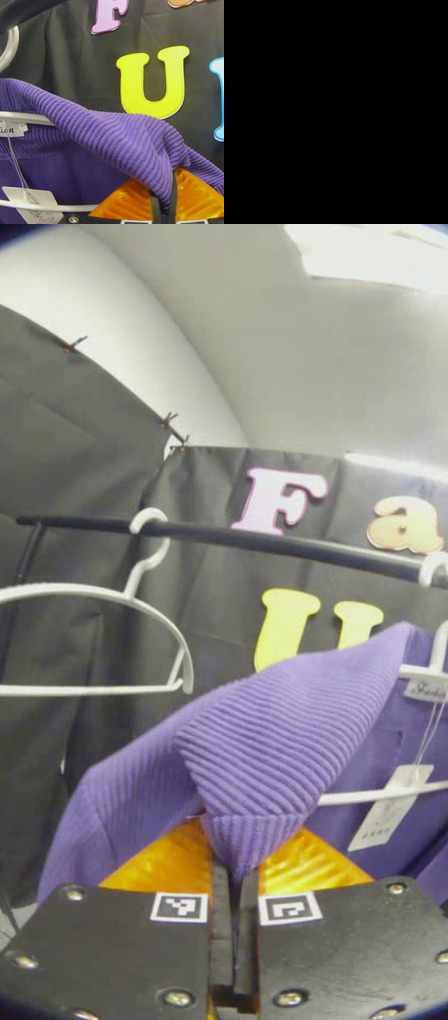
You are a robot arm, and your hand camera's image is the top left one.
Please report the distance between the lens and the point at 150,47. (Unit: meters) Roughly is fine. 0.78 m
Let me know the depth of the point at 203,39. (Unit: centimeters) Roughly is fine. 64 cm
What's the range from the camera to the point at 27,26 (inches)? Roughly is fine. 46 in
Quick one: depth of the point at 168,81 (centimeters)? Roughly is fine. 72 cm
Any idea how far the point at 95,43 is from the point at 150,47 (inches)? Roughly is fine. 13 in
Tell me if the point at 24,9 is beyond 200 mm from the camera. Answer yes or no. No
